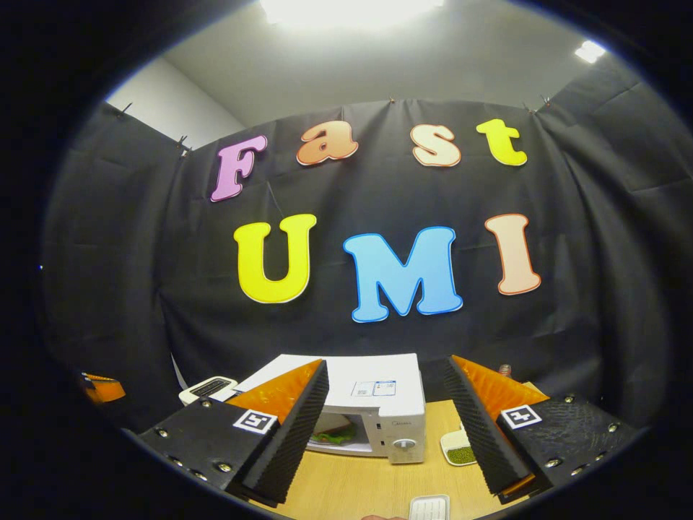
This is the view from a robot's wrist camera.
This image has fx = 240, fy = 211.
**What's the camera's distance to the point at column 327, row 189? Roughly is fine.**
73 cm

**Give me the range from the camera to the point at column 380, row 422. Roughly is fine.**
30 cm

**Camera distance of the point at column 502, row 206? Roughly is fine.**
62 cm

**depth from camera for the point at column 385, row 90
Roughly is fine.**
145 cm

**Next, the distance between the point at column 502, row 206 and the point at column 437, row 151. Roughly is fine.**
32 cm

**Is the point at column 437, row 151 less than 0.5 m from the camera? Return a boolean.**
false

